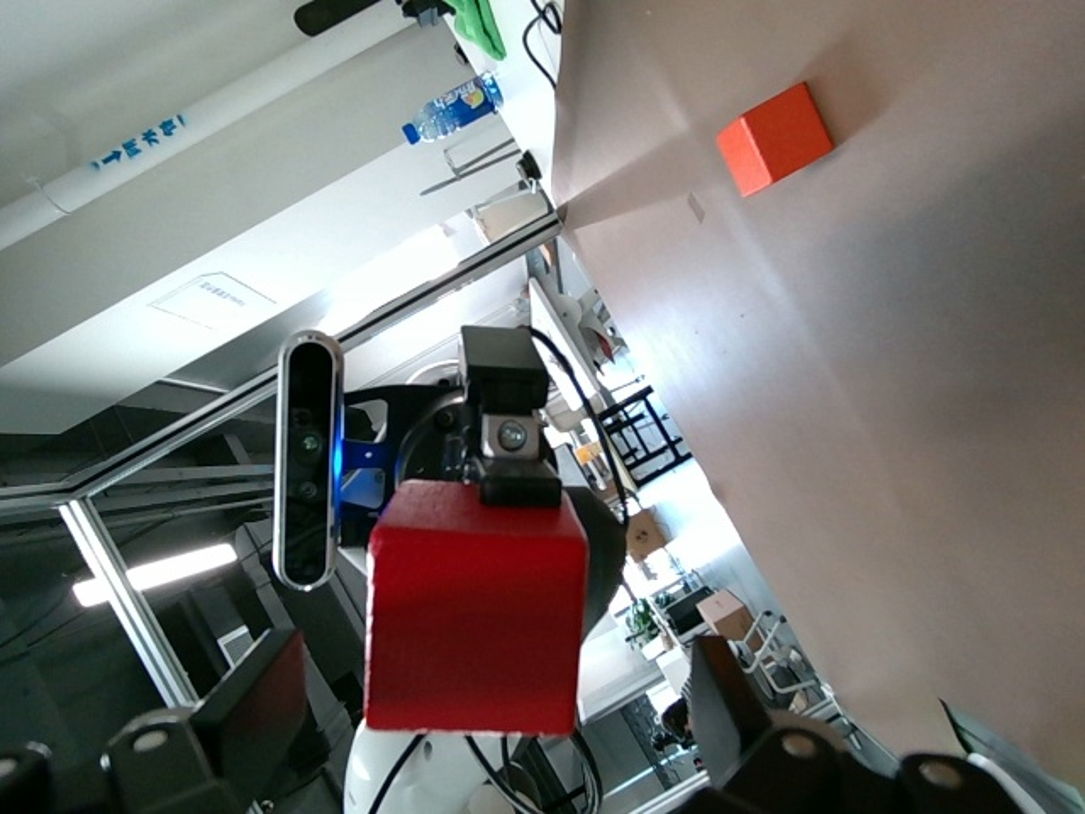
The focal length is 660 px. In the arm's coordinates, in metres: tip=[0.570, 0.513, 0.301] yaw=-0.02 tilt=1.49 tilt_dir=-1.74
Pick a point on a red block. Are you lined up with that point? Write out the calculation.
Red block: at (475, 626)
Where the gripper would land if it went straight down: right of the image
Gap right in the image ~ -0.002 m
Gap up in the image ~ -0.029 m
Image right, in the arm's axes = (cos(yaw), sin(yaw)) = (cos(-0.02), sin(-0.02)) = (1.000, -0.020)
Image up, in the arm's axes = (-sin(yaw), cos(yaw)) = (0.020, 1.000)
Move = gap right * image right + gap up * image up = -0.002 * (1.000, -0.020) + (-0.029) * (0.020, 1.000) = (-0.003, -0.029) m
New position = tip + move = (0.570, 0.513) + (-0.003, -0.029) = (0.567, 0.484) m
Distance to move = sqrt((-0.003)**2 + (-0.029)**2) = 0.029 m
Lined up (within 0.02 m)? 0.029 >= 0.02, so no
